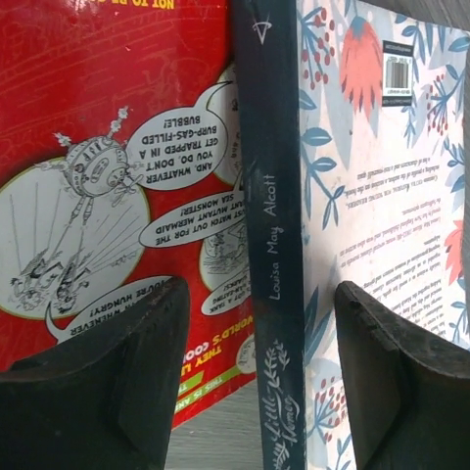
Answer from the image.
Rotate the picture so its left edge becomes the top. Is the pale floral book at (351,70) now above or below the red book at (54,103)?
below
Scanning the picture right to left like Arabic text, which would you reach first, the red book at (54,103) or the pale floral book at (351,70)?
the pale floral book
